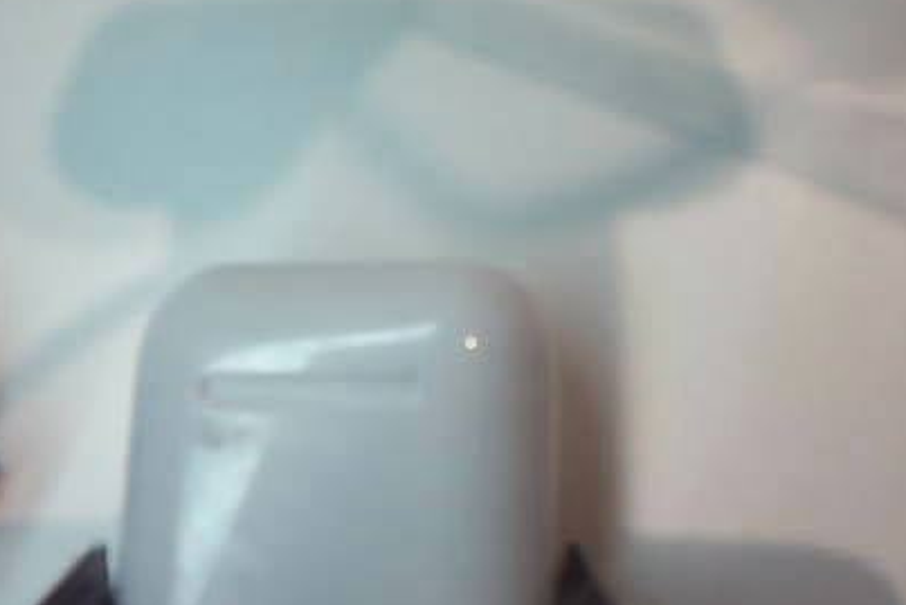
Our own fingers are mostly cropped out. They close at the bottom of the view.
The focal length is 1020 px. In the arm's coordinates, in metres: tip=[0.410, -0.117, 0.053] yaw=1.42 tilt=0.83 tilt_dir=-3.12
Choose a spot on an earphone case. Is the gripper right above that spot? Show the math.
Earphone case: at (333, 491)
Where the gripper would land: (337, 596)
Error right in the picture ≈ 0.001 m
Error up in the picture ≈ 0.009 m
Picture right, in the arm's axes = (cos(yaw), sin(yaw)) = (cos(1.42), sin(1.42)) = (0.150, 0.989)
Picture up, in the arm's axes = (-sin(yaw), cos(yaw)) = (-0.989, 0.150)
Move = error right × picture right + error up × picture up = 0.001 × (0.150, 0.989) + 0.009 × (-0.989, 0.150) = (-0.009, 0.002) m
New position = tip + move = (0.410, -0.117) + (-0.009, 0.002) = (0.401, -0.115) m
Length of the move = √((-0.009)² + 0.002²) = 0.009 m
Lined up (within 0.02 m)? 0.009 < 0.02, so yes
